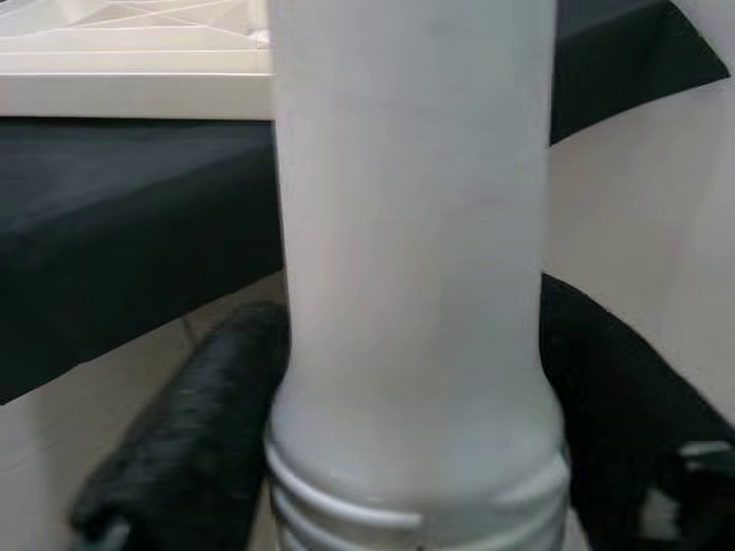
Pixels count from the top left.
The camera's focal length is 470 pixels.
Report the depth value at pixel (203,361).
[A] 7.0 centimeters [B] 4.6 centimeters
[A] 7.0 centimeters
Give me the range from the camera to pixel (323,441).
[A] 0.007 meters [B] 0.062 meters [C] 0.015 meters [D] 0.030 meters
[B] 0.062 meters
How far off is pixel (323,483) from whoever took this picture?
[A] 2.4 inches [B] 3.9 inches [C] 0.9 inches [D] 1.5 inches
[A] 2.4 inches
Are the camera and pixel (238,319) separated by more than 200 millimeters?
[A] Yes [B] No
[B] No
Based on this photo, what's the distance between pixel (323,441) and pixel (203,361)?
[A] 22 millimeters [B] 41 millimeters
[A] 22 millimeters
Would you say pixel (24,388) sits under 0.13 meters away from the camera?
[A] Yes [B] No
[B] No
